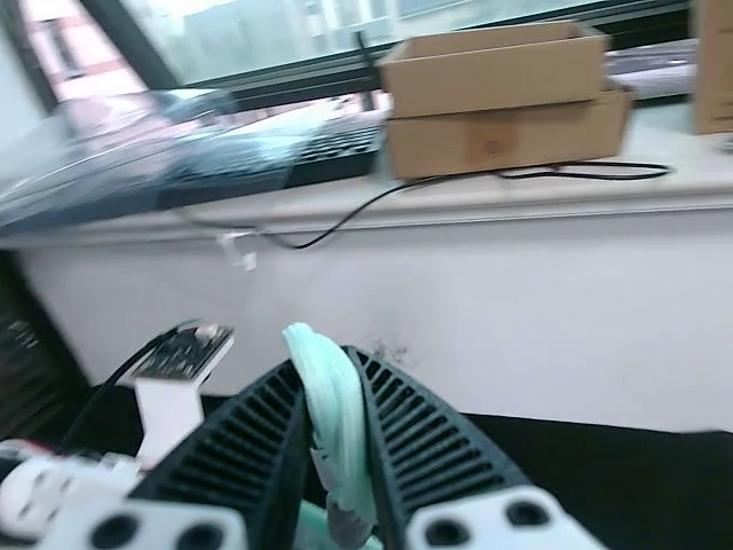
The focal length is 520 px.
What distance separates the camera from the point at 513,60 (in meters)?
0.330

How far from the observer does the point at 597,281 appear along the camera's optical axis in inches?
16.22

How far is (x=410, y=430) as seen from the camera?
0.097 meters

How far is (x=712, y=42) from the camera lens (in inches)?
13.59

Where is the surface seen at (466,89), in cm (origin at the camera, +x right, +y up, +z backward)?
(6.8, 11.9, -34.5)

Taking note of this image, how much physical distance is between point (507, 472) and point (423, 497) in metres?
0.015

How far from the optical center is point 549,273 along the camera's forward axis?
0.421 m

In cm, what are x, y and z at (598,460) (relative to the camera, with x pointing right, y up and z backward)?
(22.9, -18.8, -51.2)

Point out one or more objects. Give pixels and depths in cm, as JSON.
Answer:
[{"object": "teal pull strap", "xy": [326, 384], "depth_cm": 11.3}]

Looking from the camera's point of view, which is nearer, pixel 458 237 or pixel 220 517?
pixel 220 517

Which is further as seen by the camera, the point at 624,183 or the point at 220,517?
the point at 624,183

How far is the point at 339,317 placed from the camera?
0.505 meters

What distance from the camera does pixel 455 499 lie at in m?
0.082

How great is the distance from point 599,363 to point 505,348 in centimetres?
8.0

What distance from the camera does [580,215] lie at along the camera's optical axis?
38.2cm

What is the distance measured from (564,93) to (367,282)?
226mm

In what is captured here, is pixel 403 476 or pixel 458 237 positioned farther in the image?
pixel 458 237

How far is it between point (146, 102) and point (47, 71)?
144mm
